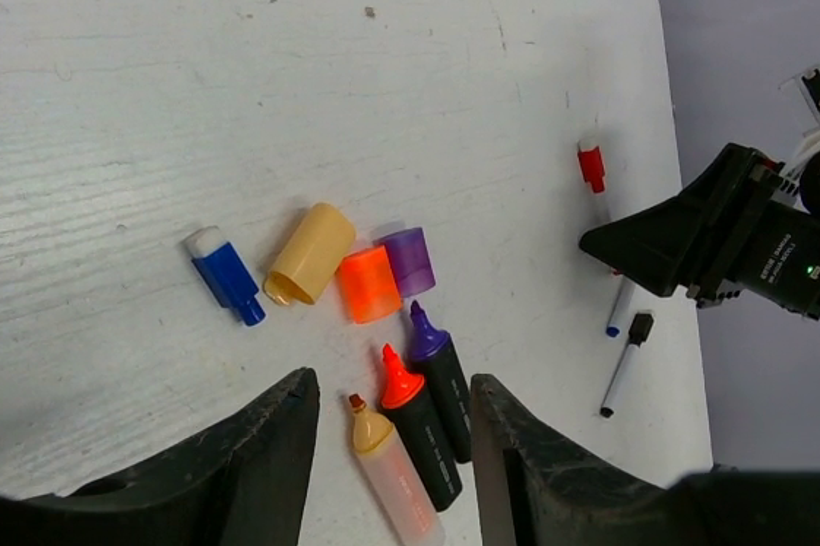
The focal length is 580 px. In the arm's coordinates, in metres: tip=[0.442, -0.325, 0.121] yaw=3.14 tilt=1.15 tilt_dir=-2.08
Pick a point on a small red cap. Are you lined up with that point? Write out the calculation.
Small red cap: at (591, 158)
Where the gripper would land if it went straight down: (202, 371)
Offset right in the image: about 0.286 m
Offset up in the image: about 0.145 m
Image right, in the arm's axes = (cos(yaw), sin(yaw)) = (cos(3.14), sin(3.14)) = (-1.000, 0.002)
Image up, in the arm's axes = (-sin(yaw), cos(yaw)) = (-0.002, -1.000)
Move = offset right * image right + offset up * image up = 0.286 * (-1.000, 0.002) + 0.145 * (-0.002, -1.000) = (-0.286, -0.144) m
Target = tip + move = (0.442, -0.325) + (-0.286, -0.144) = (0.156, -0.469) m
Distance to move = sqrt((-0.286)^2 + (-0.144)^2) = 0.320 m
Lined up (within 0.02 m)? 0.320 >= 0.02, so no
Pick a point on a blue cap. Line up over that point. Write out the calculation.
Blue cap: at (221, 267)
Where the gripper would land if it went straight down: (202, 371)
Offset right in the image: about 0.001 m
Offset up in the image: about 0.038 m
Image right, in the arm's axes = (cos(yaw), sin(yaw)) = (cos(3.14), sin(3.14)) = (-1.000, 0.002)
Image up, in the arm's axes = (-sin(yaw), cos(yaw)) = (-0.002, -1.000)
Move = offset right * image right + offset up * image up = 0.001 * (-1.000, 0.002) + 0.038 * (-0.002, -1.000) = (-0.001, -0.038) m
Target = tip + move = (0.442, -0.325) + (-0.001, -0.038) = (0.441, -0.363) m
Distance to move = sqrt((-0.001)^2 + (-0.038)^2) = 0.038 m
Lined up already (within 0.02 m)? 0.038 >= 0.02, so no
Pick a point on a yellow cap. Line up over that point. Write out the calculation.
Yellow cap: at (322, 241)
Where the gripper would land if it went straight down: (202, 371)
Offset right in the image: about 0.042 m
Offset up in the image: about 0.052 m
Image right, in the arm's axes = (cos(yaw), sin(yaw)) = (cos(3.14), sin(3.14)) = (-1.000, 0.002)
Image up, in the arm's axes = (-sin(yaw), cos(yaw)) = (-0.002, -1.000)
Move = offset right * image right + offset up * image up = 0.042 * (-1.000, 0.002) + 0.052 * (-0.002, -1.000) = (-0.042, -0.052) m
Target = tip + move = (0.442, -0.325) + (-0.042, -0.052) = (0.400, -0.377) m
Distance to move = sqrt((-0.042)^2 + (-0.052)^2) = 0.067 m
Lined up already (within 0.02 m)? 0.067 >= 0.02, so no
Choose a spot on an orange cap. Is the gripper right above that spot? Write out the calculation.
Orange cap: at (367, 282)
Where the gripper would land if it went straight down: (202, 371)
Offset right in the image: about 0.072 m
Offset up in the image: about 0.038 m
Image right, in the arm's axes = (cos(yaw), sin(yaw)) = (cos(3.14), sin(3.14)) = (-1.000, 0.002)
Image up, in the arm's axes = (-sin(yaw), cos(yaw)) = (-0.002, -1.000)
Move = offset right * image right + offset up * image up = 0.072 * (-1.000, 0.002) + 0.038 * (-0.002, -1.000) = (-0.072, -0.038) m
Target = tip + move = (0.442, -0.325) + (-0.072, -0.038) = (0.370, -0.363) m
Distance to move = sqrt((-0.072)^2 + (-0.038)^2) = 0.081 m
Lined up (within 0.02 m)? 0.081 >= 0.02, so no
